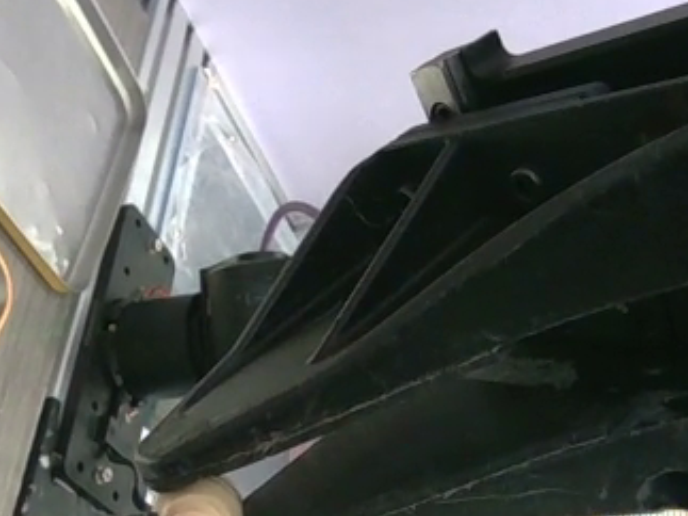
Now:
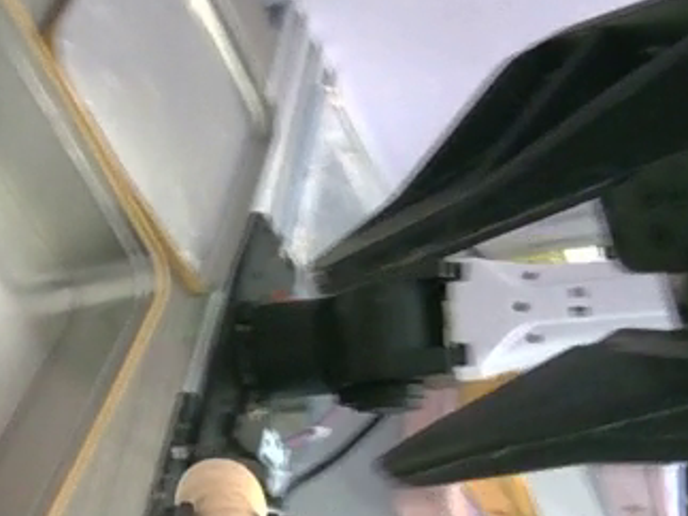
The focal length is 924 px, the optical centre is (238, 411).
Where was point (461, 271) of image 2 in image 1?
hidden
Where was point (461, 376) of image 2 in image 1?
hidden
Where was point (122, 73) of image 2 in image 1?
out of view
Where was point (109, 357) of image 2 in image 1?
out of view
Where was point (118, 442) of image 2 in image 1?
out of view
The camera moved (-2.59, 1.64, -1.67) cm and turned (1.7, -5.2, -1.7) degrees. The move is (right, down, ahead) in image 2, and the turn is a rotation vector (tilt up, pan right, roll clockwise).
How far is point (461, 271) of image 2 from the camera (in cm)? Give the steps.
Match in image 1: hidden, so can't triangulate
Depth ~ 51.4 cm
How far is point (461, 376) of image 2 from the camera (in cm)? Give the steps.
Match in image 1: hidden, so can't triangulate
Depth ~ 51.6 cm
